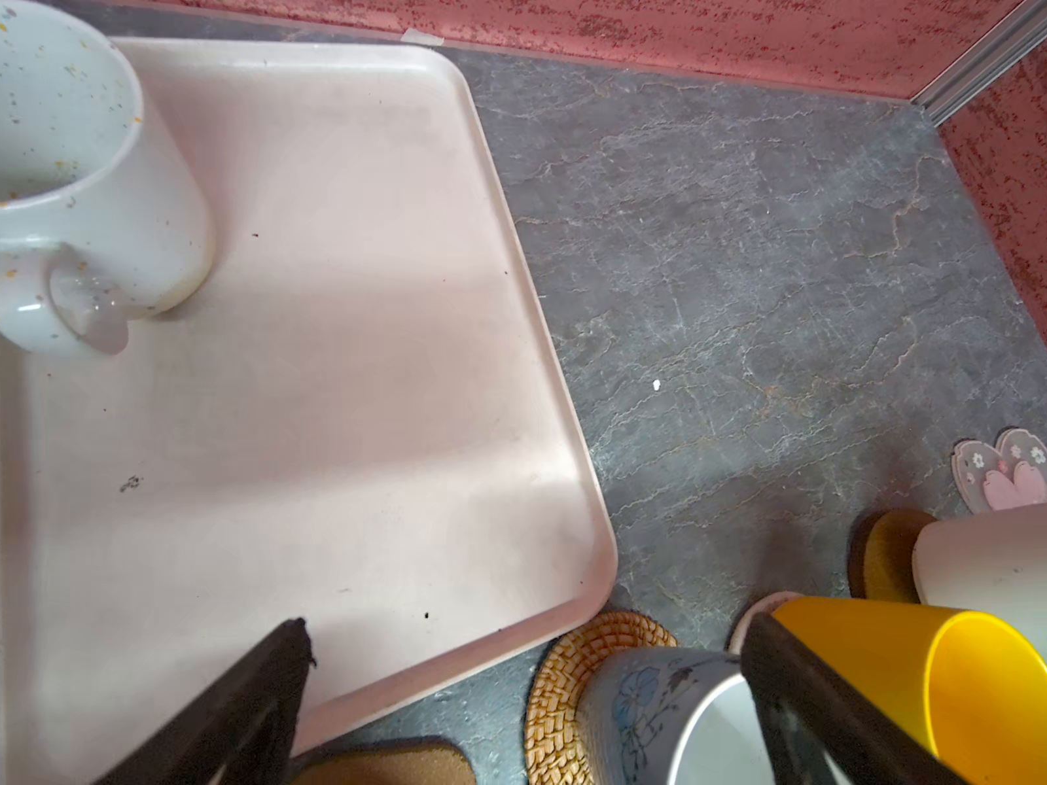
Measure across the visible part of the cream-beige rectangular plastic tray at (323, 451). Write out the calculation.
Real span ≈ 38.6 cm
Edge pixels: (298, 44), (307, 746)
Span in pixels = √((307 − 298)² + (746 − 44)²) = 702 px
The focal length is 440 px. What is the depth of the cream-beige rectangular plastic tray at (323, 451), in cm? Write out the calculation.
Depth = focal length × real span / span in pixels = 440 × 38.6 / 702 = 24.2 cm
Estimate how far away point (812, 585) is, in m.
0.293
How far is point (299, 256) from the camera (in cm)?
26.6
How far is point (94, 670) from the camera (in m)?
0.188
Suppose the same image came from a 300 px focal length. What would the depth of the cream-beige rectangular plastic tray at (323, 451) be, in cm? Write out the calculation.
Depth = focal length × real span / span in pixels = 300 × 38.6 / 702 = 16.5 cm
